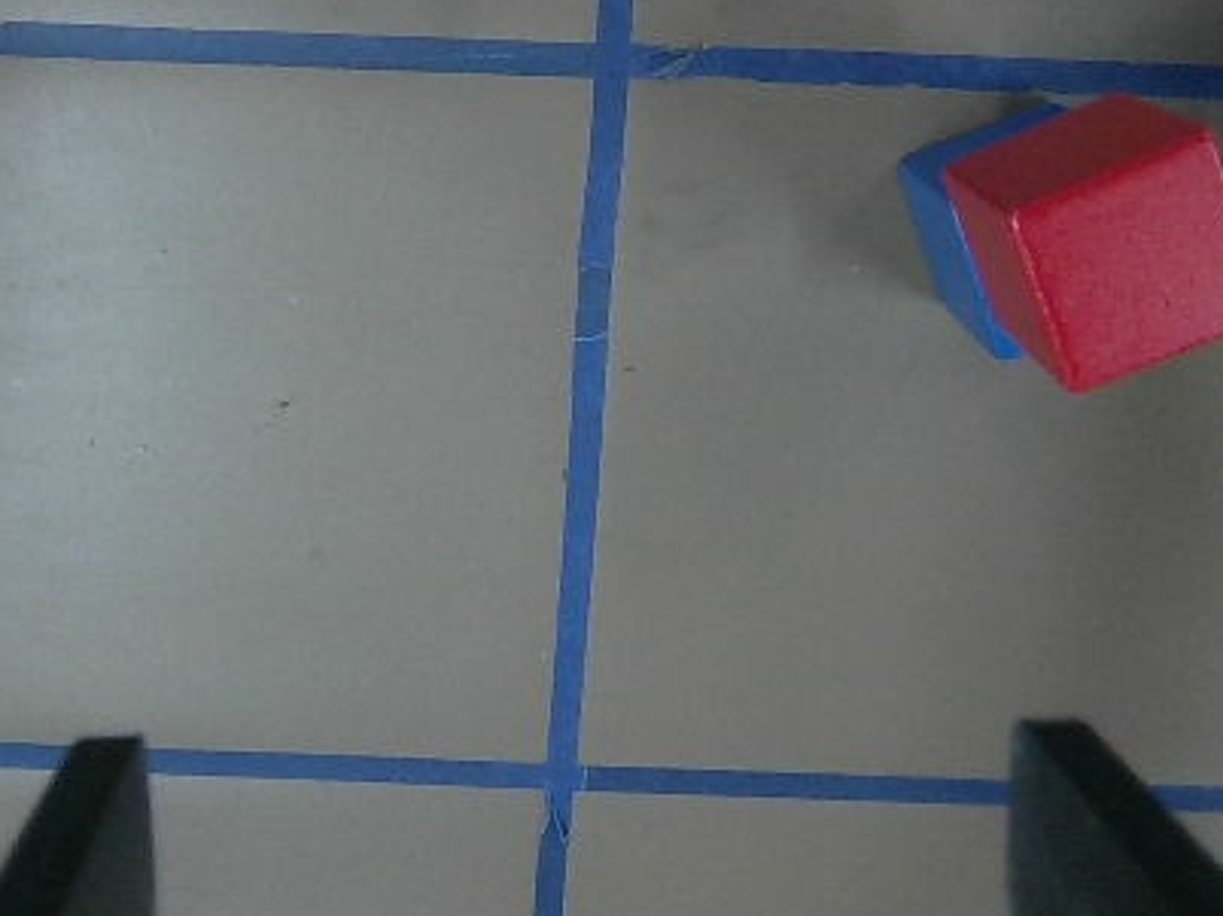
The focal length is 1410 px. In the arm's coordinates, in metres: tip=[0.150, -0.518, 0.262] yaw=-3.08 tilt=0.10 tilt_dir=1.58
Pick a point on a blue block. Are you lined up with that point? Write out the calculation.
Blue block: at (923, 174)
Going straight down, the gripper lands at: (516, 262)
Offset right in the image ≈ 0.113 m
Offset up in the image ≈ 0.027 m
Image right, in the arm's axes = (cos(yaw), sin(yaw)) = (cos(-3.08), sin(-3.08)) = (-0.998, -0.062)
Image up, in the arm's axes = (-sin(yaw), cos(yaw)) = (0.062, -0.998)
Move = offset right × image right + offset up × image up = 0.113 × (-0.998, -0.062) + 0.027 × (0.062, -0.998) = (-0.111, -0.034) m
Goal = tip + move = (0.150, -0.518) + (-0.111, -0.034) = (0.039, -0.552) m
Distance to move = √((-0.111)² + (-0.034)²) = 0.116 m
Lined up (within 0.02 m)? 0.116 ≥ 0.02, so no
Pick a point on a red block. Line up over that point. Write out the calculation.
Red block: at (1105, 226)
Going straight down, the gripper lands at: (516, 262)
Offset right in the image ≈ 0.131 m
Offset up in the image ≈ 0.027 m
Image right, in the arm's axes = (cos(yaw), sin(yaw)) = (cos(-3.08), sin(-3.08)) = (-0.998, -0.062)
Image up, in the arm's axes = (-sin(yaw), cos(yaw)) = (0.062, -0.998)
Move = offset right × image right + offset up × image up = 0.131 × (-0.998, -0.062) + 0.027 × (0.062, -0.998) = (-0.129, -0.035) m
Goal = tip + move = (0.150, -0.518) + (-0.129, -0.035) = (0.021, -0.553) m
Distance to move = √((-0.129)² + (-0.035)²) = 0.134 m
Already lined up (within 0.02 m)? 0.134 ≥ 0.02, so no
